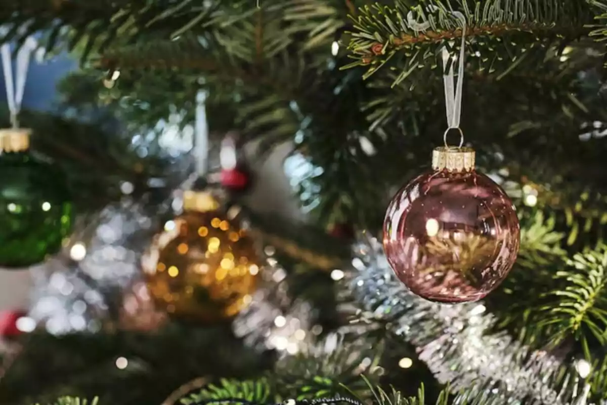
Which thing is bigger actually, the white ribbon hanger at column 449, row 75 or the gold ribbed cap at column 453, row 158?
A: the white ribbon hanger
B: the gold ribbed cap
A: the white ribbon hanger

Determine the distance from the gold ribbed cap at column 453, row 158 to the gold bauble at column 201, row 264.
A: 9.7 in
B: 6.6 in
A: 9.7 in

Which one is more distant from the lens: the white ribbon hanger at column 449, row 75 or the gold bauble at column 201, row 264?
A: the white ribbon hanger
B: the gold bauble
B: the gold bauble

